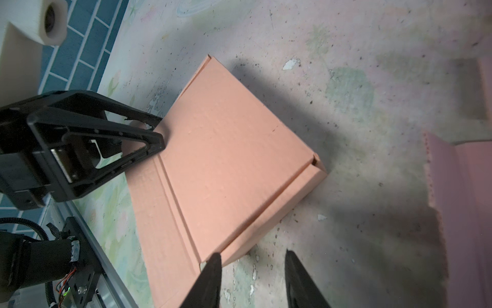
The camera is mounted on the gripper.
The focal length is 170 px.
Is the pointing axis of your fingers within 5 centimetres of the paper box located at x=233, y=172?
[1] No
[2] Yes
[2]
Is the paper box located at x=233, y=172 still farther away than 10 centimetres along the line the tool tip is pointing?
[1] No
[2] Yes
[1]
